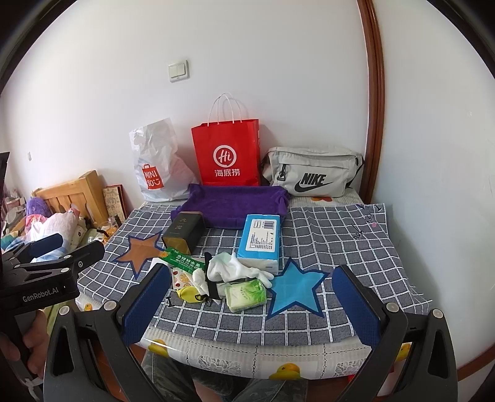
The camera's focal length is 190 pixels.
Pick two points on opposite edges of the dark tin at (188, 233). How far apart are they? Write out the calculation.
True size ~ 9.1 cm
Endpoints: (171, 223), (199, 240)
Size in pixels = sqrt((199 - 171)**2 + (240 - 223)**2) = 33 px
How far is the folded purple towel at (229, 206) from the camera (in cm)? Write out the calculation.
True size ~ 36.1 cm
Endpoints: (178, 206), (287, 208)
Size in pixels = sqrt((287 - 178)**2 + (208 - 206)**2) = 109 px
Distance = focal length * true size / size in pixels = 190 * 36.1 / 109 = 62.9 cm
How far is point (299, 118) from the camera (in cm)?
67.9
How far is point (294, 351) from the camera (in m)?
0.26
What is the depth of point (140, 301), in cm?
7.1
